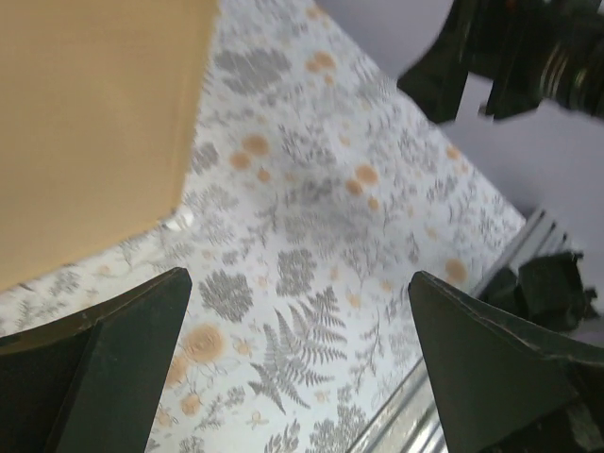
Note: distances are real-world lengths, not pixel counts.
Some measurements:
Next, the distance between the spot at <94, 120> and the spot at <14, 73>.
Around 5.5 cm
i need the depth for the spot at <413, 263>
Around 53.7 cm
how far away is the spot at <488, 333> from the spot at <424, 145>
Around 65.3 cm
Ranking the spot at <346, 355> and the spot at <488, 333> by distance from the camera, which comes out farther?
The spot at <346, 355>
